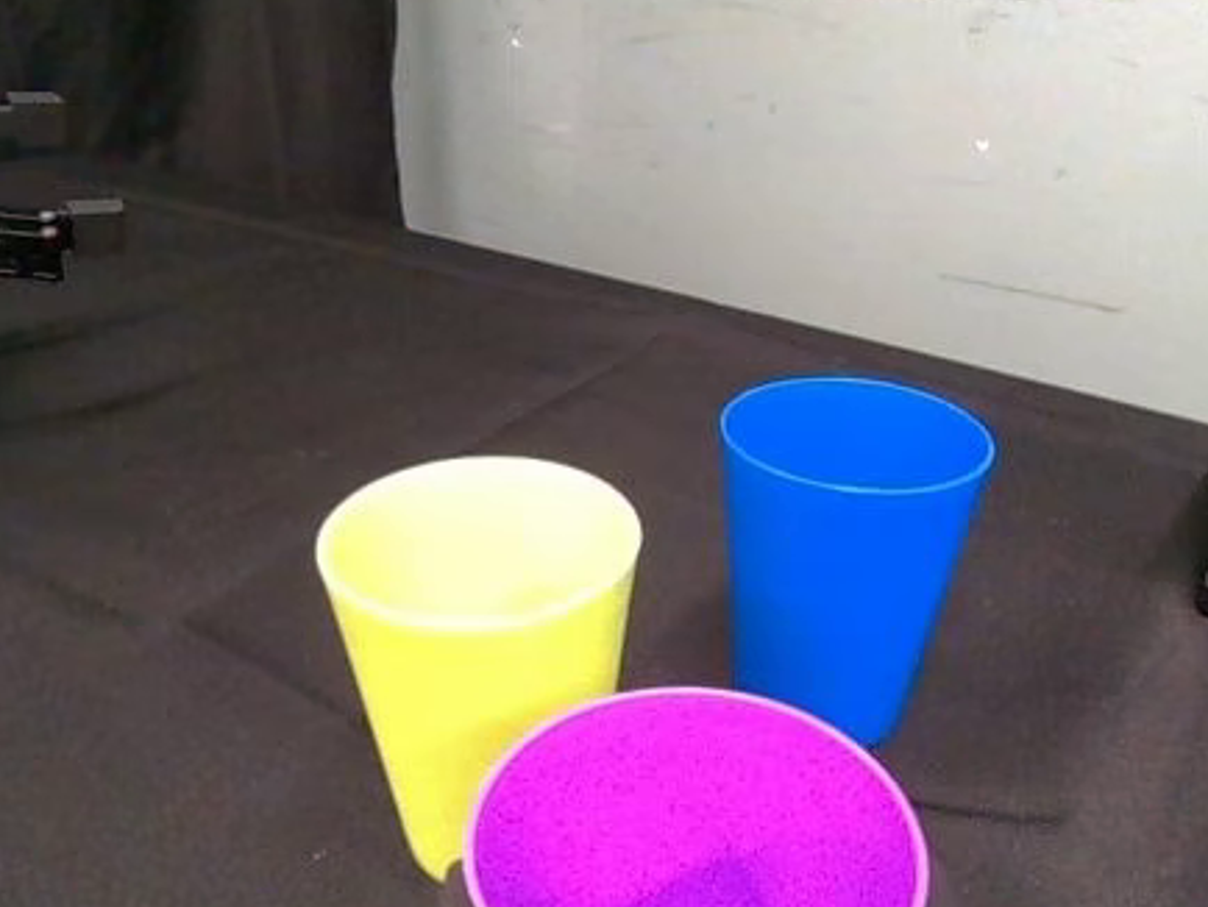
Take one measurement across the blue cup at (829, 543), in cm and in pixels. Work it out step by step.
Actual size ≈ 5.4 cm
Endpoints: (727, 507), (945, 585)
Size in the image = √((945 − 727)² + (585 − 507)²) = 232 px
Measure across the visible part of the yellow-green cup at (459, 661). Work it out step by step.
Actual size ≈ 5.5 cm
Endpoints: (362, 693), (626, 607)
Size in the image = √((626 − 362)² + (693 − 607)²) = 278 px
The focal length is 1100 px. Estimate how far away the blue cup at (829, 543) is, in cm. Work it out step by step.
Depth = focal length × actual size / size in the image = 1100 × 5.4 / 232 = 25.6 cm
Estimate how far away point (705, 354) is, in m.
0.511
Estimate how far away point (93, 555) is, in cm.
35.9
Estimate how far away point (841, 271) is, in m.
0.804
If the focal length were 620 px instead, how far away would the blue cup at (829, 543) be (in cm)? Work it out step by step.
Depth = focal length × actual size / size in the image = 620 × 5.4 / 232 = 14.4 cm
